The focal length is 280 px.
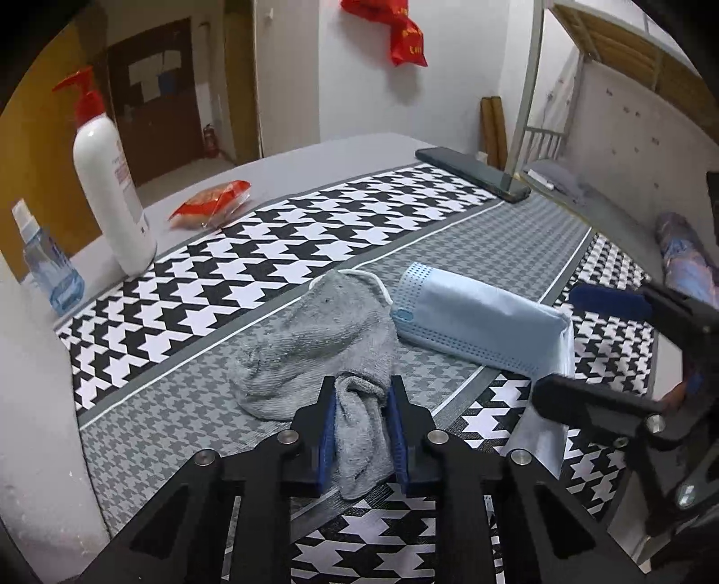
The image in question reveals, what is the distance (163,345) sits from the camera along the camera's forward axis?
0.469 ft

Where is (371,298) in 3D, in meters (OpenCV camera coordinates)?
(0.005, -0.008, 0.146)

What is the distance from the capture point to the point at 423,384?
135 mm

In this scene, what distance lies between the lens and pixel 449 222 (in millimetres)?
236

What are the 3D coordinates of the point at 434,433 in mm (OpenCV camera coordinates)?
(22, 37, 77)

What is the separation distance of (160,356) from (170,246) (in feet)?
0.420

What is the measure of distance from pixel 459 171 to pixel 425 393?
0.301 m

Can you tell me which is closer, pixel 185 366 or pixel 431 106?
pixel 185 366

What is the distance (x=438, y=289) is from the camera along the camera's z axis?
0.131 m

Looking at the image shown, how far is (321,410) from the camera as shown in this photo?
0.093 metres

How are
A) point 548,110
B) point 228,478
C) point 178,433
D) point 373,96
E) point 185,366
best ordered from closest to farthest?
point 228,478 < point 178,433 < point 185,366 < point 373,96 < point 548,110

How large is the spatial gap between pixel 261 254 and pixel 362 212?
0.328 feet

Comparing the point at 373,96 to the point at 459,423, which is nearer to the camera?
the point at 459,423

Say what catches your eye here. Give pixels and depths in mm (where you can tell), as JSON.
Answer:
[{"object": "folded light blue face mask", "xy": [477, 324], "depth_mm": 131}, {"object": "white pump bottle", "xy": [113, 198]}, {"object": "small blue spray bottle", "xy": [50, 265]}, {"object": "crumpled grey sock", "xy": [315, 342], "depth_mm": 123}, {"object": "houndstooth tablecloth", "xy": [472, 225], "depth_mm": 237}, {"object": "red snack packet", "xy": [211, 205], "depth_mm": 214}]

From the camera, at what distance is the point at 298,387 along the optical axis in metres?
0.123

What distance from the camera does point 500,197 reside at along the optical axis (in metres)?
0.284

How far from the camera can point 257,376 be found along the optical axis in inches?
4.71

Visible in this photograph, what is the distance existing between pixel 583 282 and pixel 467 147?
2026 mm
